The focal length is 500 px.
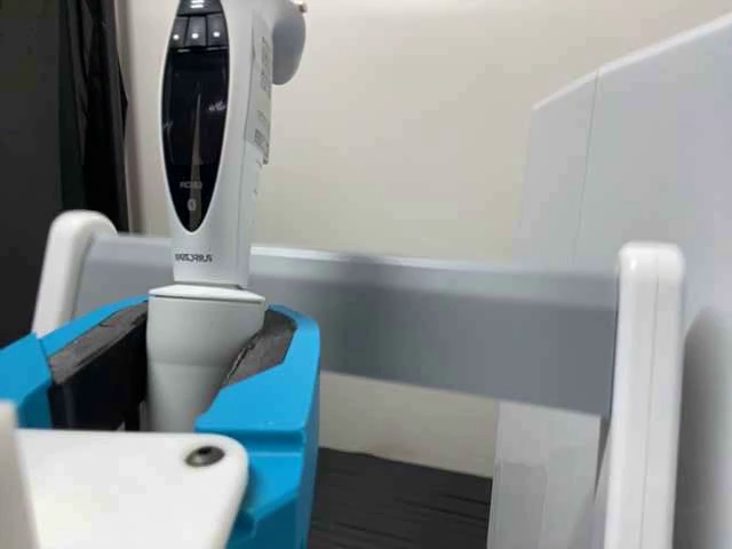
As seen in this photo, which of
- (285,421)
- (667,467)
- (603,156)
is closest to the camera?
(285,421)

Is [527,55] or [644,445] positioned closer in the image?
[644,445]

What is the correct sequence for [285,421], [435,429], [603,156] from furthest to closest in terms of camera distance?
[435,429] → [603,156] → [285,421]

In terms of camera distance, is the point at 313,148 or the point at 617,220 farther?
the point at 313,148

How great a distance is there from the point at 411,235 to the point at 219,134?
0.780 meters

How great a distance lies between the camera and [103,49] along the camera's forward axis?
984 mm

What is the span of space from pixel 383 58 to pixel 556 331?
2.484 ft

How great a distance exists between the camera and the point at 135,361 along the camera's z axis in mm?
112

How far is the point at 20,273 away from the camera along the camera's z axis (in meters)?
0.944

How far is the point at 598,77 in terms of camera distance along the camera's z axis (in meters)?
0.315

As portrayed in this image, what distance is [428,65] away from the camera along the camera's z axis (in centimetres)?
81.6

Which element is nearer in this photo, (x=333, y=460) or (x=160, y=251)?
(x=160, y=251)

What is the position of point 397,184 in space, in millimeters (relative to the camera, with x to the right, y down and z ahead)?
(56, -159, 872)

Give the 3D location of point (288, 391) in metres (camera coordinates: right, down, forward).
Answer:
(-0.013, 0.020, 0.086)

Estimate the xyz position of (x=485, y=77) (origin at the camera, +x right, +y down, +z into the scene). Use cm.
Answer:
(18.8, -31.2, 78.9)

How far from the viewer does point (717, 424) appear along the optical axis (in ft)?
0.619

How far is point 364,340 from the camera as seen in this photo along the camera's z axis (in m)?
0.214

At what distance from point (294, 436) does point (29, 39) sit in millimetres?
1079

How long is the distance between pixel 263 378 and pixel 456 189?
78.4 centimetres

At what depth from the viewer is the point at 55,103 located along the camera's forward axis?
3.067 feet

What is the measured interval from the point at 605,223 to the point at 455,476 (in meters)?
0.583

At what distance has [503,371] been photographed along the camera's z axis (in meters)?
0.194
